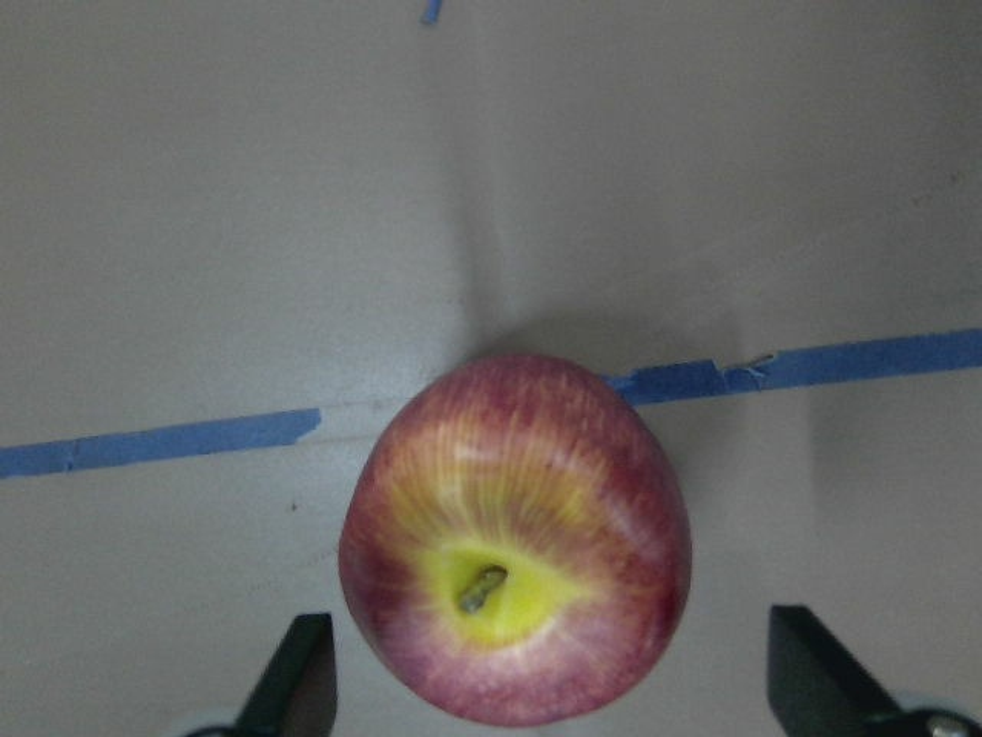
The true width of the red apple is 7 centimetres.
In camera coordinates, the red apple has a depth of 13 centimetres.
